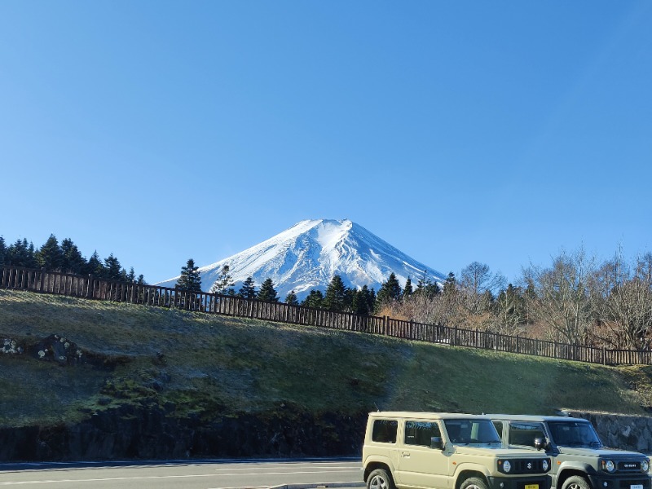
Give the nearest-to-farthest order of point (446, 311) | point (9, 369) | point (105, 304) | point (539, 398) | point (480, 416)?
point (480, 416), point (9, 369), point (105, 304), point (539, 398), point (446, 311)

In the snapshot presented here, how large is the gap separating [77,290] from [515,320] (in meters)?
52.2

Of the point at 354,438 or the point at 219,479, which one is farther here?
the point at 354,438

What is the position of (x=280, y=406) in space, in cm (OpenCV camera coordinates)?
(-188, 673, 2581)

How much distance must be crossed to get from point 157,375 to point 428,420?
15.9m

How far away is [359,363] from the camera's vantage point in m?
32.7

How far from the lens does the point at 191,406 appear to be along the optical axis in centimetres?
2391

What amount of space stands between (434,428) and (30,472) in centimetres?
1184

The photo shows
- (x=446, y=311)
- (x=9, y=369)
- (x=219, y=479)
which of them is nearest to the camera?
(x=219, y=479)

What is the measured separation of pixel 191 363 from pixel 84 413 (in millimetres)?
6064

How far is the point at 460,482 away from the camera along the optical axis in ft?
36.5

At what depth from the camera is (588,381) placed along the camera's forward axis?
40.5 metres

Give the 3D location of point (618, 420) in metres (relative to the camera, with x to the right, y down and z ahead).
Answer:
(15.76, 9.48, 33.47)

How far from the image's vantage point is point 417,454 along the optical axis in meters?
12.0

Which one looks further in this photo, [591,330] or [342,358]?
[591,330]

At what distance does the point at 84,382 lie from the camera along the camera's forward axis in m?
23.6

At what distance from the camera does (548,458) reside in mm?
11406

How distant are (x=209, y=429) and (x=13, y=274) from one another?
12.1 meters

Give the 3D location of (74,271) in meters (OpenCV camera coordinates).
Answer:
(-30.30, 3.29, 74.75)

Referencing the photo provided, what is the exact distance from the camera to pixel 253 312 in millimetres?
33844

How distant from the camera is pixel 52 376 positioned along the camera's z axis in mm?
23312

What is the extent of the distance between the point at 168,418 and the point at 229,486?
351 inches

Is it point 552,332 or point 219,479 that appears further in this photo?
point 552,332
